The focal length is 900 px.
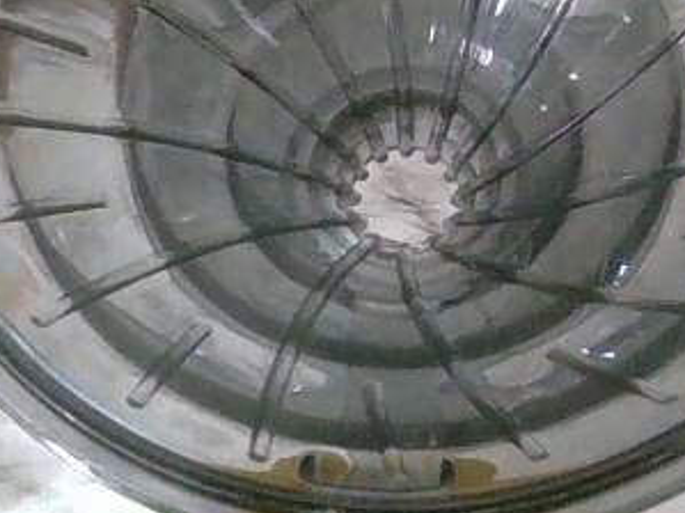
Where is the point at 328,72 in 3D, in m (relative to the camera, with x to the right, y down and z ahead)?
(-0.002, -0.030, 0.144)

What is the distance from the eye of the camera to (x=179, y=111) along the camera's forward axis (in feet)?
0.412

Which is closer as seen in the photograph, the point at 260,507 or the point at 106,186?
the point at 260,507

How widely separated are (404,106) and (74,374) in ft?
0.275

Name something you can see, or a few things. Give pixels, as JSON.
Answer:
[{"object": "clear dripper", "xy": [408, 85]}]

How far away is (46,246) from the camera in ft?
0.326

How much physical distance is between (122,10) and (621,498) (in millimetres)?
84

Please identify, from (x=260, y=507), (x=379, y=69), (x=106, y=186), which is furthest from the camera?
(x=379, y=69)

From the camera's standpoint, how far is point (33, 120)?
0.104 m

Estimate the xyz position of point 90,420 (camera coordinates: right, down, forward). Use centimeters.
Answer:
(-2.2, 1.4, 7.9)

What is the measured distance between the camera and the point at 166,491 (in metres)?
0.075

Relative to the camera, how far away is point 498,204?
149 millimetres

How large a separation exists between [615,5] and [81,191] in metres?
0.076

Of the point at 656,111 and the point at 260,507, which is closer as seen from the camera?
the point at 260,507

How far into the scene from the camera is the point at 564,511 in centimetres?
7.2

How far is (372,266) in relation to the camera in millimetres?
149

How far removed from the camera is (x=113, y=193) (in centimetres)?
11.3
